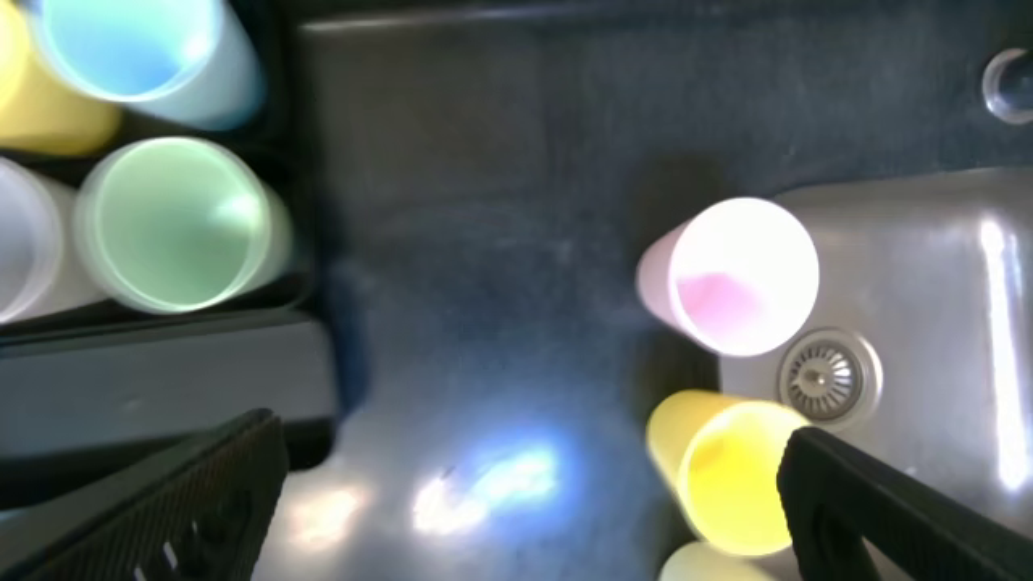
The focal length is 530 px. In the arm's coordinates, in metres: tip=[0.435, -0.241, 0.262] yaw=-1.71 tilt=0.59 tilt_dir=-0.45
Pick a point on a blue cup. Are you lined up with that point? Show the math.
Blue cup: at (138, 50)
Where the gripper would land: (453, 381)
Gap right in the picture ~ -0.161 m
Gap up in the picture ~ 0.163 m
Picture right, in the arm's axes = (cos(yaw), sin(yaw)) = (cos(-1.71), sin(-1.71)) = (-0.139, -0.990)
Picture up, in the arm's axes = (-sin(yaw), cos(yaw)) = (0.990, -0.139)
Move = gap right * picture right + gap up * picture up = -0.161 * (-0.139, -0.990) + 0.163 * (0.990, -0.139) = (0.184, 0.137) m
Target = tip + move = (0.435, -0.241) + (0.184, 0.137) = (0.619, -0.104) m
Length of the move = sqrt(0.184**2 + 0.137**2) = 0.229 m
Lined up (within 0.02 m)? 0.229 >= 0.02, so no
